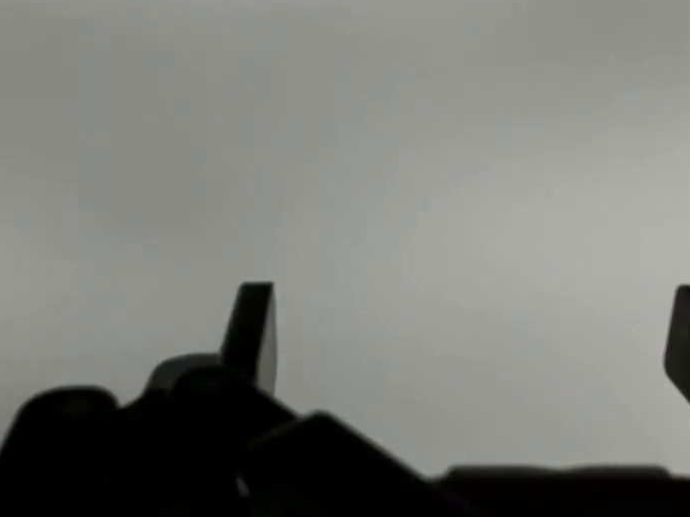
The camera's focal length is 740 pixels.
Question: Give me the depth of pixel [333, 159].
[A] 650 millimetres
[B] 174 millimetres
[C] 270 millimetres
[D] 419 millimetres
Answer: [D]

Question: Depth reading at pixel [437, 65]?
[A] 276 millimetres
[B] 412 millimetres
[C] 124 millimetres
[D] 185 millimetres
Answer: [B]

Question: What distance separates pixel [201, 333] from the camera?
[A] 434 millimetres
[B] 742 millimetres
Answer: [A]

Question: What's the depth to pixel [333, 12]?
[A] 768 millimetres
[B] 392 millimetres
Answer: [B]

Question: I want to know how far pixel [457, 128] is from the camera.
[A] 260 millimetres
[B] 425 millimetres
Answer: [B]

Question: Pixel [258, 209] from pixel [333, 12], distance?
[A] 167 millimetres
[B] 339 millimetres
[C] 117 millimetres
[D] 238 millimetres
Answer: [C]

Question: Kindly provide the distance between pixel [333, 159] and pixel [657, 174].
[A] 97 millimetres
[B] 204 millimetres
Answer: [B]

